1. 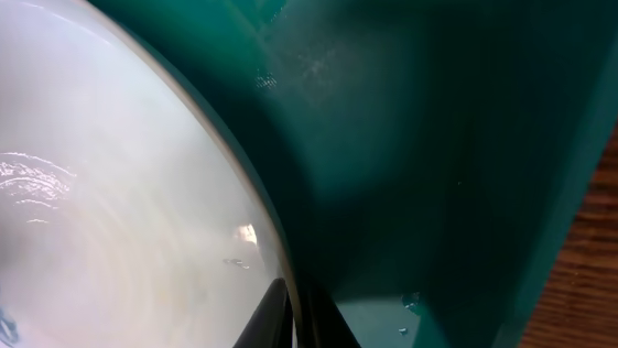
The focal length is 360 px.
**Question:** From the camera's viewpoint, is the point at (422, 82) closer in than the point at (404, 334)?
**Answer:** yes

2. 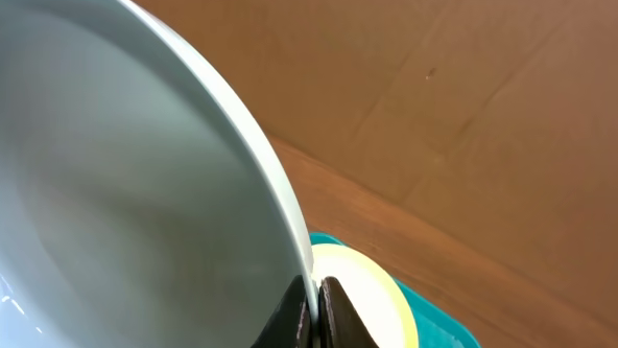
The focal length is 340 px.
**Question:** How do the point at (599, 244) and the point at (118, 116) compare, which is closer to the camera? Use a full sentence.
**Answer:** Comparing the point at (599, 244) with the point at (118, 116), the nearer to the camera is the point at (118, 116).

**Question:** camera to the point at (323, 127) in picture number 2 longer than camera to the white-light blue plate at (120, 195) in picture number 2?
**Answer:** yes

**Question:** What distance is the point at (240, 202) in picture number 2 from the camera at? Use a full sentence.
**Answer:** The camera is separated from the point at (240, 202) in picture number 2 by 102 mm.

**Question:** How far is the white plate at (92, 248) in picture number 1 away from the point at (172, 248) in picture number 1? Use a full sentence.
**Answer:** The distance of the white plate at (92, 248) in picture number 1 from the point at (172, 248) in picture number 1 is about 32 mm.

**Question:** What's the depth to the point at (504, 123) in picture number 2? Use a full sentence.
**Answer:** In camera coordinates, the point at (504, 123) in picture number 2 has a depth of 508 mm.

